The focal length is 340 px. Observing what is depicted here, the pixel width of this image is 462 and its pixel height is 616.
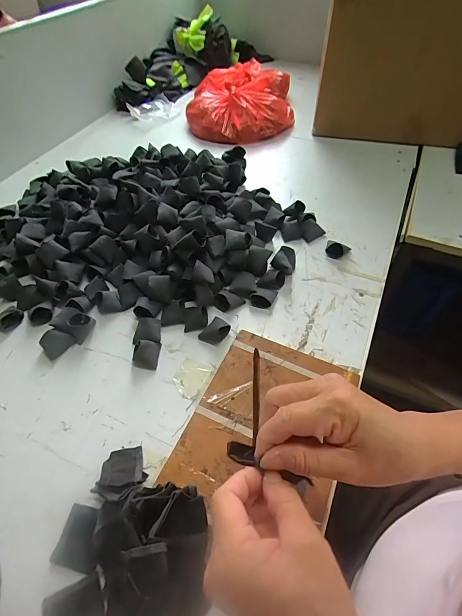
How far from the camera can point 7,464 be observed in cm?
40.1

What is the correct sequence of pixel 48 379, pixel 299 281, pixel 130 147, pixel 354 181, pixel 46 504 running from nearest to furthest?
pixel 46 504, pixel 48 379, pixel 299 281, pixel 354 181, pixel 130 147

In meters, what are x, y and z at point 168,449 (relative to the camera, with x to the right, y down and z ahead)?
(-0.075, 0.170, 0.404)

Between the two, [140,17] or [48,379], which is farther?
[140,17]

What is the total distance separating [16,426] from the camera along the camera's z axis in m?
0.431

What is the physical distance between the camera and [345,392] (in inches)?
8.35

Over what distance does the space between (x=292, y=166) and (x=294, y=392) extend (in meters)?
0.708

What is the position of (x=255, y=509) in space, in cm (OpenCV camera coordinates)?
(1.7, 13.8, 23.0)

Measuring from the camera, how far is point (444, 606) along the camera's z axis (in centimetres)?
24.9

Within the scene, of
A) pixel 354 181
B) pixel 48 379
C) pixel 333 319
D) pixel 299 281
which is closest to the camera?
pixel 48 379

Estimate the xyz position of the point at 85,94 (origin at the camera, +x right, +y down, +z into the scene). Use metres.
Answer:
(-0.435, -0.639, 1.002)

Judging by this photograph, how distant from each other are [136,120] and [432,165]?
2.588 feet

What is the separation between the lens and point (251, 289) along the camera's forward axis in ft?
1.788

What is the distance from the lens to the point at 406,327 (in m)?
0.978

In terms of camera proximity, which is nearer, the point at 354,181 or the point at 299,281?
the point at 299,281

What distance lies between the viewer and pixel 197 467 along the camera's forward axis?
384mm

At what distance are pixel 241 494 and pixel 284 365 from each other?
0.893ft

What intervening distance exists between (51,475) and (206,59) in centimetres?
126.4

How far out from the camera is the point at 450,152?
0.806 meters

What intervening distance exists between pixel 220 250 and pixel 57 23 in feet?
2.848

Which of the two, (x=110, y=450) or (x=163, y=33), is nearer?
(x=110, y=450)

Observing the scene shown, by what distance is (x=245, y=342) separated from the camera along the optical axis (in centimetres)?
49.0

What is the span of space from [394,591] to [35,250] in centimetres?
64.8
